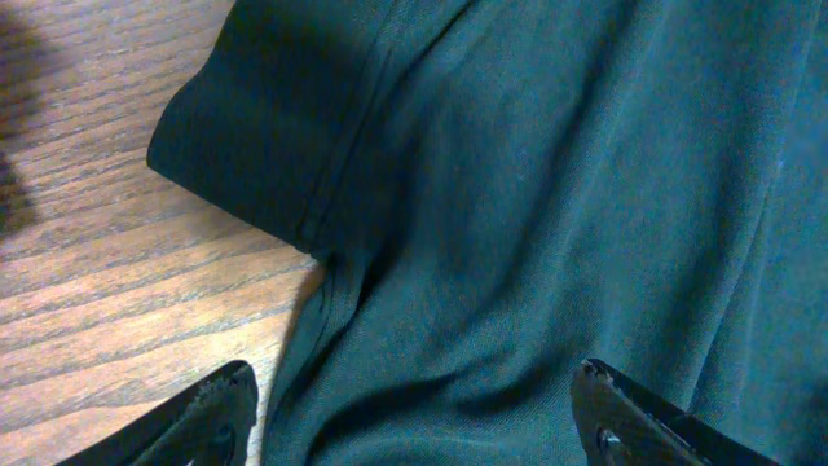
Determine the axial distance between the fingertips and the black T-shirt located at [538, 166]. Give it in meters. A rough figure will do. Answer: The axial distance from the jaws to the black T-shirt located at [538, 166] is 0.11 meters.
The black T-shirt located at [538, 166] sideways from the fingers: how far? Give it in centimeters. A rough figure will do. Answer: Taken left-right from the claw, the black T-shirt located at [538, 166] is located 5 centimeters to the right.
